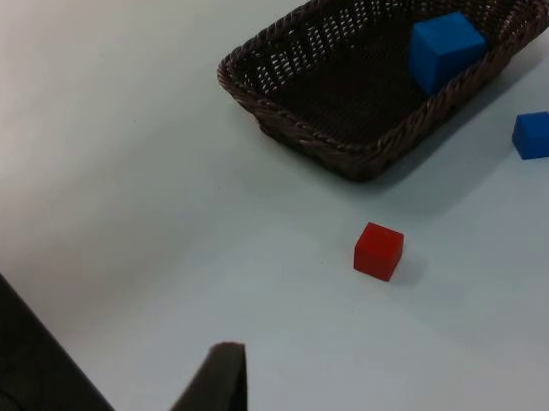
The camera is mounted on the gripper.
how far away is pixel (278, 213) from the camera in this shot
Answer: I'd say 52.1 centimeters.
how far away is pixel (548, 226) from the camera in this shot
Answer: I'd say 49.2 centimeters.
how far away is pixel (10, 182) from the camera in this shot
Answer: I'd say 57.1 centimeters.
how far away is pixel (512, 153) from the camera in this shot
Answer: I'd say 55.0 centimeters.
